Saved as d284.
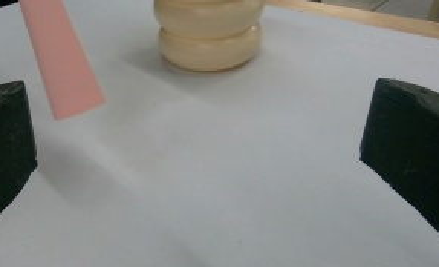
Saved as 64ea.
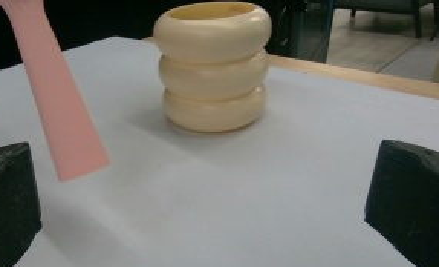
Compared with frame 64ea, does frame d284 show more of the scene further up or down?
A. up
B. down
B
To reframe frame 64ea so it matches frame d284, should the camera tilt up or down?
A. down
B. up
A
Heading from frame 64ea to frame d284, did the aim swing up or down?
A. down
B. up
A
